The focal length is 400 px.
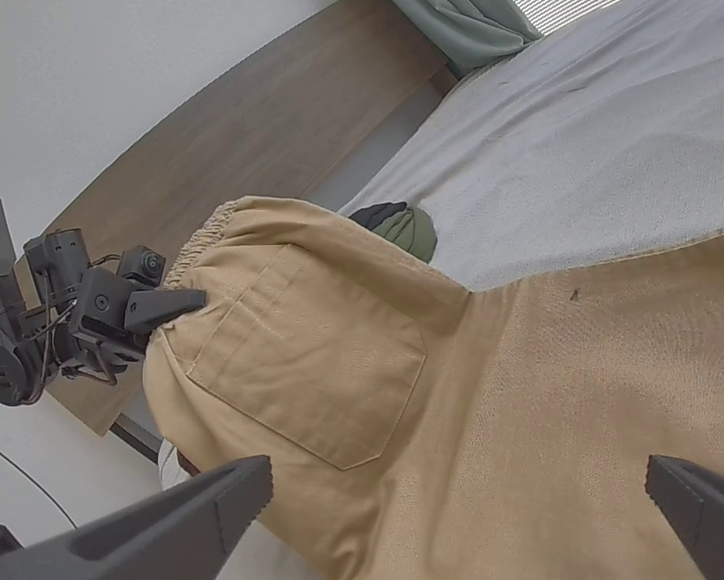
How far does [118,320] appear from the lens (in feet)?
0.941

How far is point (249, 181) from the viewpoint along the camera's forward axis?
1.015 meters

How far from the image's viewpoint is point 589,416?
0.609 feet

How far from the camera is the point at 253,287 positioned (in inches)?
11.00

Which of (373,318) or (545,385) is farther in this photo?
(373,318)

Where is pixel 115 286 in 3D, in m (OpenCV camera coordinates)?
(-0.184, 0.000, 0.288)

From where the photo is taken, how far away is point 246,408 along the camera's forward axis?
247mm

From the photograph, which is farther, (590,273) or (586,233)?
(586,233)

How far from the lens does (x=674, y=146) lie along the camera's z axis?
0.255 meters

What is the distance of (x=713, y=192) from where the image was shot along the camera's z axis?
19.7 cm

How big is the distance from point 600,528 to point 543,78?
2.419ft

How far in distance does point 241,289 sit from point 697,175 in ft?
1.094

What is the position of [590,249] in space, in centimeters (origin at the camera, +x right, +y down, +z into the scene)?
(16.6, -2.9, 26.4)

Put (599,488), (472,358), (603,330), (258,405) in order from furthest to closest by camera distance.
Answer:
(472,358)
(258,405)
(603,330)
(599,488)

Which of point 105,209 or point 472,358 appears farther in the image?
point 105,209

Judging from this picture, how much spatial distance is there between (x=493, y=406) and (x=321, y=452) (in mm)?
111

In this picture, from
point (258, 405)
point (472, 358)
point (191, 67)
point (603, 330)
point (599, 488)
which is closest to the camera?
point (599, 488)

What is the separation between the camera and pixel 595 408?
186 mm

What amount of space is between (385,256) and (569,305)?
0.457 feet

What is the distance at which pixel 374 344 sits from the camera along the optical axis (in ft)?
0.958

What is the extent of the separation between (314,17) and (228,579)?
4.346 ft

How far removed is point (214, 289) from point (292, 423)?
0.334 ft

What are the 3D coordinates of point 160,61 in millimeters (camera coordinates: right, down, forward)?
(-560, -581, 957)
